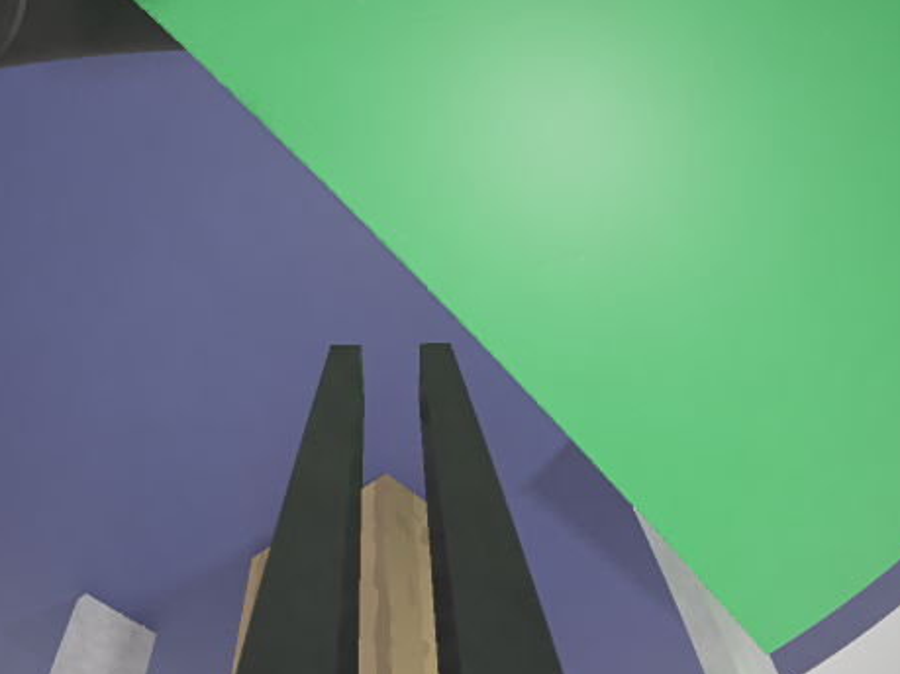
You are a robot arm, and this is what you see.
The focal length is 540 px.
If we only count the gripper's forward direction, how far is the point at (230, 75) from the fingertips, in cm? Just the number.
19.5
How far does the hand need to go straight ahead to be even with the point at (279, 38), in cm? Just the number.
19.6
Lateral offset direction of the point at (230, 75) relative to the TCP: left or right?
left
